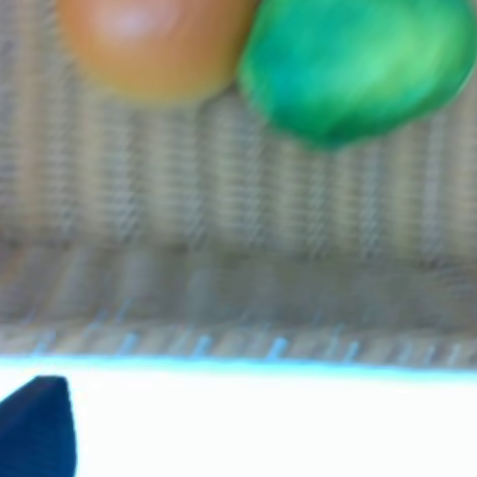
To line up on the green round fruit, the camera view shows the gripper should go up.
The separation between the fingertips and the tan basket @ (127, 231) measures six inches.
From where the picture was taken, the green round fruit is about seven inches away.
